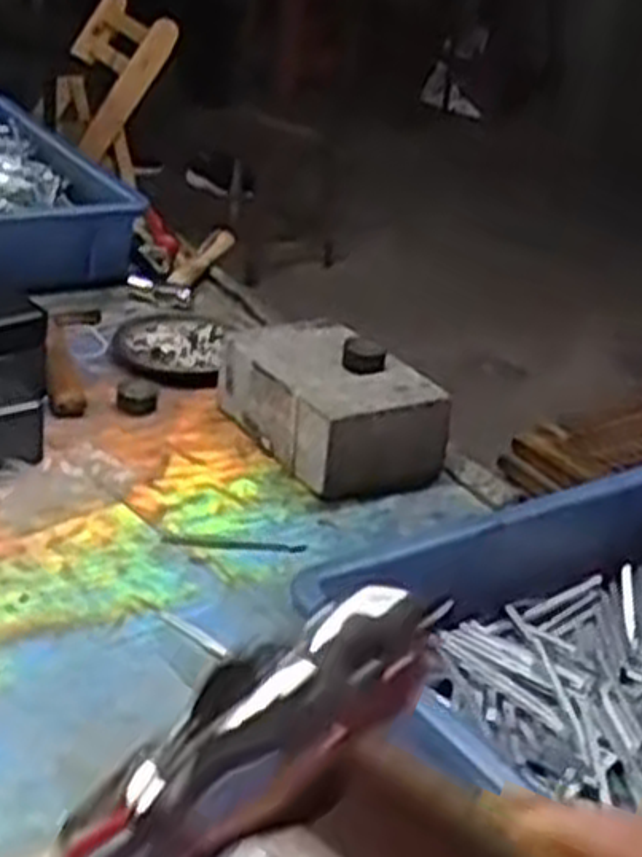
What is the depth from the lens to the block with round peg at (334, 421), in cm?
87.0
